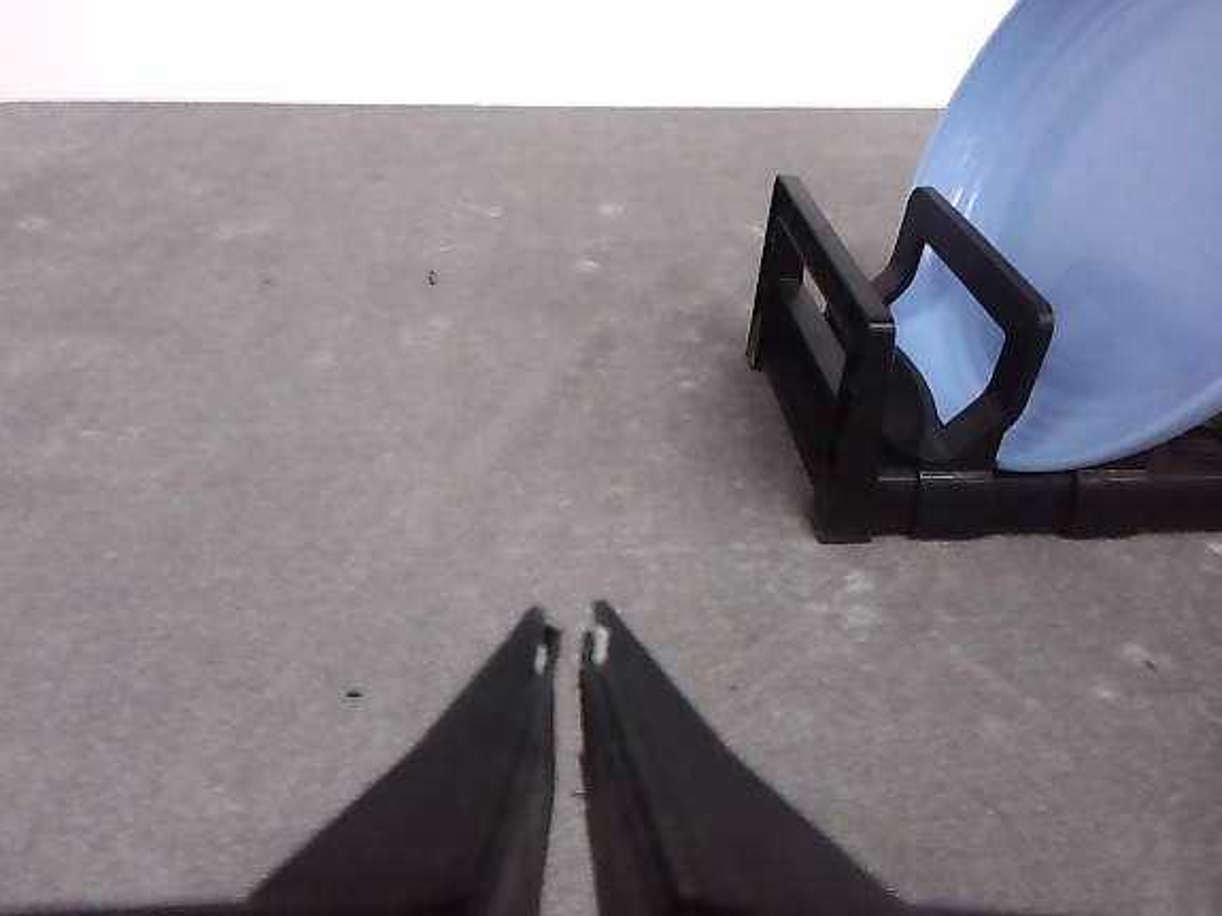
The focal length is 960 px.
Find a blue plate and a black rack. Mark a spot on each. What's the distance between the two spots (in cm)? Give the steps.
Blue plate: pixel (1078, 139), depth ~ 35.6 cm
Black rack: pixel (893, 470), depth ~ 30.9 cm
Offset across the image ~ 14.5 cm
Depth offset = 35.6 - 30.9 = 4.7 cm
Straight-line distance = sqrt(offset across the image**2 + depth offset**2) = sqrt(14.5**2 + 4.7**2) = 15.2 cm
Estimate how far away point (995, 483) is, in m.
0.305
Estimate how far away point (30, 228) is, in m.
0.500
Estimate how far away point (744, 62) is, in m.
0.687
